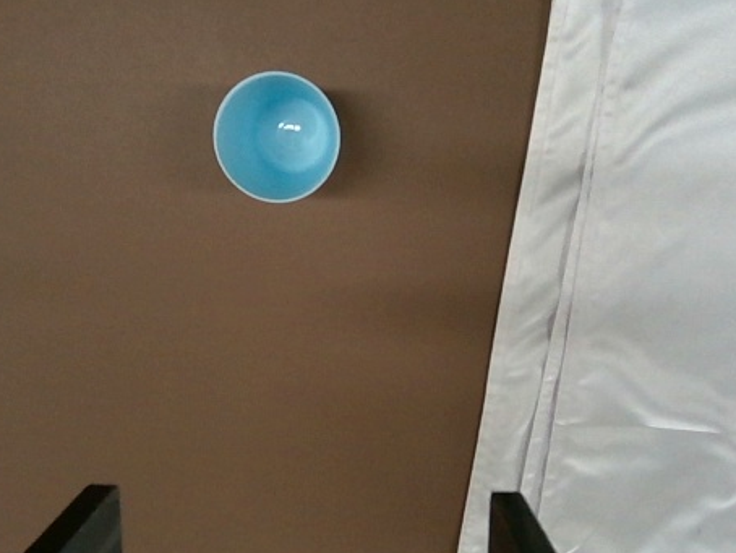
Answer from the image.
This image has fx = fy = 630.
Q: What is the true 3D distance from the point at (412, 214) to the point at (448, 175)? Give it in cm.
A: 3.8
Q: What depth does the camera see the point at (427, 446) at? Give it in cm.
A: 50.9
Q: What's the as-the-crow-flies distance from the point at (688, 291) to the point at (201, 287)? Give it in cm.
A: 36.7
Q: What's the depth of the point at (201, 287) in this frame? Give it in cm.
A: 47.9
